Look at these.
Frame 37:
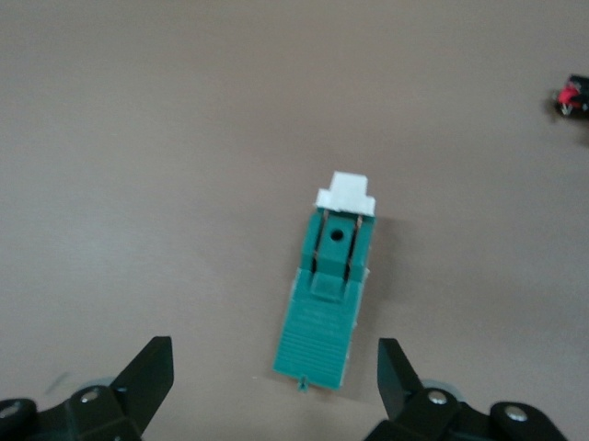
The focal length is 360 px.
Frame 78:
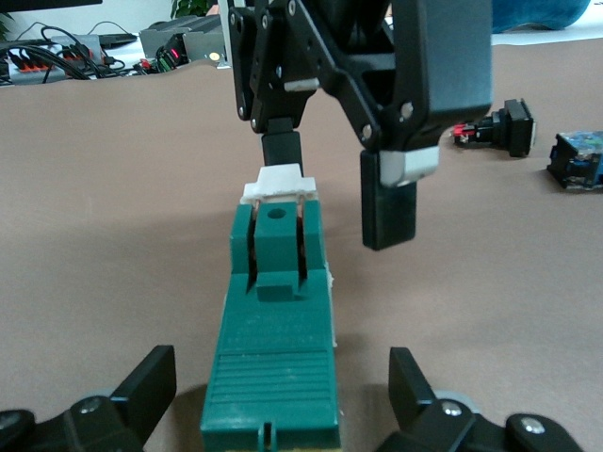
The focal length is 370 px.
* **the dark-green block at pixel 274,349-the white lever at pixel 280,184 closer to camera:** dark-green block
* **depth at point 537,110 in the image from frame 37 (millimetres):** 296
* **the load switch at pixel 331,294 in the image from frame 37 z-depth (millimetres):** 225
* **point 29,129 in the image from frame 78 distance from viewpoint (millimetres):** 435
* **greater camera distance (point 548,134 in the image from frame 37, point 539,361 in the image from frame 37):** point 548,134 in the image from frame 37
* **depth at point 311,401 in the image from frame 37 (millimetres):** 237
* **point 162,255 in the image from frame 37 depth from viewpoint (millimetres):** 288
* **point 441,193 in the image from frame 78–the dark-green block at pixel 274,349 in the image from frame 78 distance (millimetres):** 187
